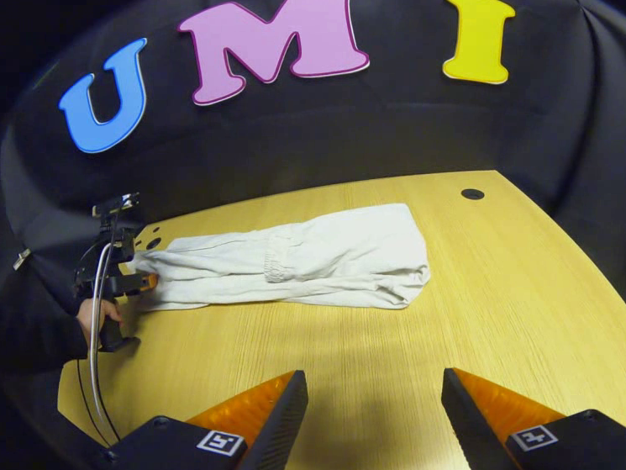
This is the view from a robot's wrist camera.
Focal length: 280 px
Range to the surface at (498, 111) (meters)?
Roughly 0.448 m.

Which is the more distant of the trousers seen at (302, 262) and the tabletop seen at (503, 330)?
The trousers.

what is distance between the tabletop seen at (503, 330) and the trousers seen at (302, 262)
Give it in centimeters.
Roughly 31.3 cm.

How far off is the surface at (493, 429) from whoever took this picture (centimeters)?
Roughly 5.8 cm.

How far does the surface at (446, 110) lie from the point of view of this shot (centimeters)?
Roughly 47.3 cm.

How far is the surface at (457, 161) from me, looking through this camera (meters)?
Roughly 0.566 m.

